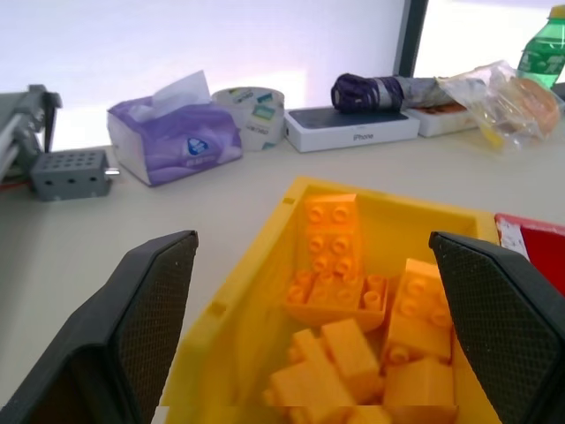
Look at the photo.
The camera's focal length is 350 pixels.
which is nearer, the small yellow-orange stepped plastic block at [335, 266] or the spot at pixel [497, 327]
spot at pixel [497, 327]

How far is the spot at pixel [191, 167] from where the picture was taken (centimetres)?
38.1

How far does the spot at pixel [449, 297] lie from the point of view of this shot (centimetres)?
9.2

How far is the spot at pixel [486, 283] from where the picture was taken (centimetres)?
7.6

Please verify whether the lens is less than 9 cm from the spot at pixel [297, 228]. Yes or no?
No.

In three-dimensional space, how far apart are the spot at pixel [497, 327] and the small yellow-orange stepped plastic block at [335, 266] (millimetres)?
144

